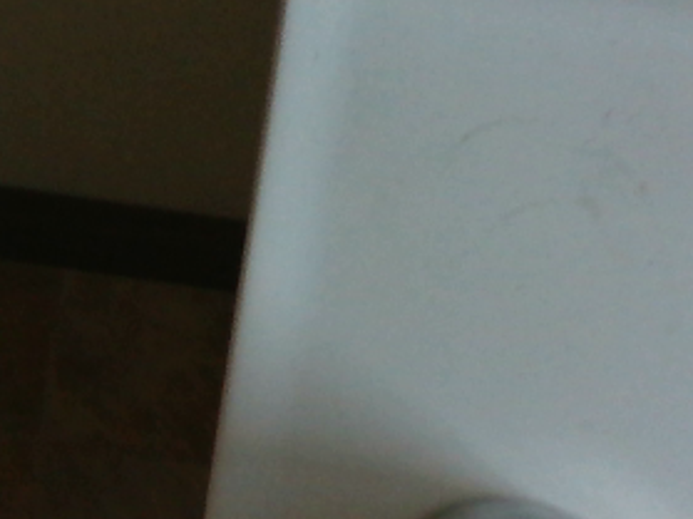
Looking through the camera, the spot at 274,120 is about 37.2 centimeters away.
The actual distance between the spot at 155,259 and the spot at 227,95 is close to 50.7 centimeters.
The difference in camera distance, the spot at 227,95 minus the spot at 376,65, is 29.8 centimeters.
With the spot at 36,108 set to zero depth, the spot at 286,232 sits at -39.1 centimeters.
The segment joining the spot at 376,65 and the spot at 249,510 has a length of 11.4 centimeters.
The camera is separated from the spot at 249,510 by 36.8 centimeters.
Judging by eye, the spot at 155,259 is 116.2 centimeters from the camera.
